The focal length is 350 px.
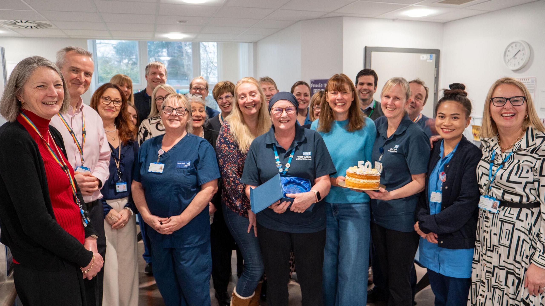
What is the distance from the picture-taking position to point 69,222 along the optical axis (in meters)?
1.68

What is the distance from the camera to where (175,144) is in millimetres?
2424

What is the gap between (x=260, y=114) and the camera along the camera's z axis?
271 cm

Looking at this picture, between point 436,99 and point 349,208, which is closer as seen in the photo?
point 349,208

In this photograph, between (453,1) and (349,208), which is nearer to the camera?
(349,208)

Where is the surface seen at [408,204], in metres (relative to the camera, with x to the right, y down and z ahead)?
(0.91, 0.35, 2.37)

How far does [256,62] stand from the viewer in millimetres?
9016

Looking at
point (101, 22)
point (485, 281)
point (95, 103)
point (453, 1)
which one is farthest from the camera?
point (101, 22)

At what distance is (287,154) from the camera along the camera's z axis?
2.27 meters

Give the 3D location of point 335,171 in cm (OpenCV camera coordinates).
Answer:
(40, 12, 225)

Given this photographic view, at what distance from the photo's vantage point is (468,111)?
7.30 feet

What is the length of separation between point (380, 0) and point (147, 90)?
3.37 meters

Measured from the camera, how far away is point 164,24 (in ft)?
21.4

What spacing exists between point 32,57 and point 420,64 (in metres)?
6.33

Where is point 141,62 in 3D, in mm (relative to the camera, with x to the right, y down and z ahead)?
(-3816, -2644, 10289)

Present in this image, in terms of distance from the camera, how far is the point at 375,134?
2.53 meters

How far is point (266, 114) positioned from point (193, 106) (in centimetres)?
79

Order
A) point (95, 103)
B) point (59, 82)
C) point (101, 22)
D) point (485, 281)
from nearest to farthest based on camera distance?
point (59, 82) < point (485, 281) < point (95, 103) < point (101, 22)

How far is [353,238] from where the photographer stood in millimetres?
2389

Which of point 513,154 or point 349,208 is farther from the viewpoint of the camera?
point 349,208

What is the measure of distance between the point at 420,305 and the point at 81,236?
266 centimetres

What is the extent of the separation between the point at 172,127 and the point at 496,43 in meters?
5.50

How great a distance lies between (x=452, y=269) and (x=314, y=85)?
15.2ft
